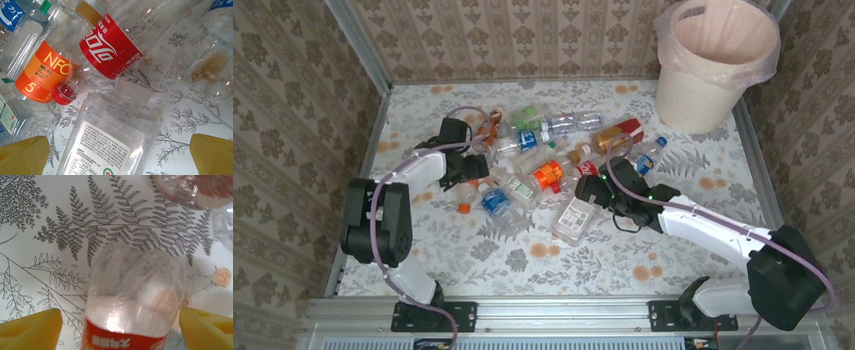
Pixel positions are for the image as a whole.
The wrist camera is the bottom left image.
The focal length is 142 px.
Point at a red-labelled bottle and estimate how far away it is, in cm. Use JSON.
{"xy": [134, 291], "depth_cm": 12.1}
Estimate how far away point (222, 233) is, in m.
0.130
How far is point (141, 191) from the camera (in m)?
0.122
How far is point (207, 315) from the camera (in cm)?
7.7
